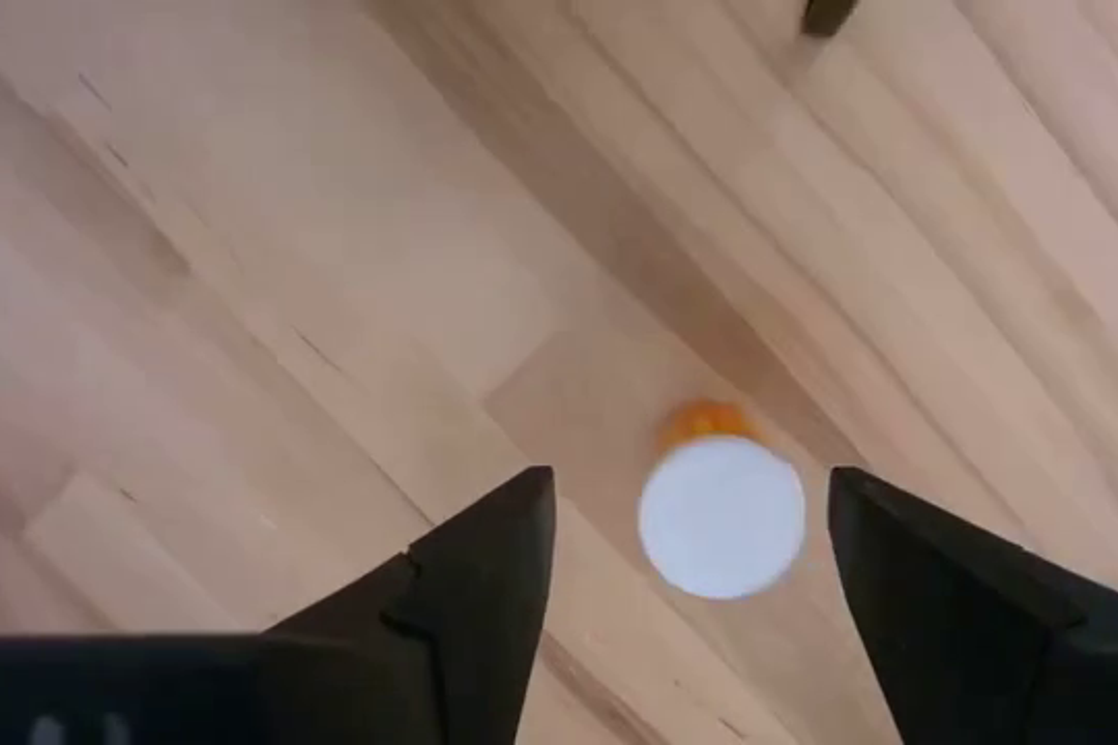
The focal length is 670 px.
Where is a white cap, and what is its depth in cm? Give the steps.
Location: (721, 508)
Edge pixels: (640, 518), (804, 518)
Apparent size = 804 - 640 = 164 px
Actual size: about 4.4 cm
Depth = focal length * actual size / apparent size = 670 * 4.4 / 164 = 18.0 cm
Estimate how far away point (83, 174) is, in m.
0.239
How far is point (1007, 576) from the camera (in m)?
0.068
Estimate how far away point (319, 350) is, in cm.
24.6
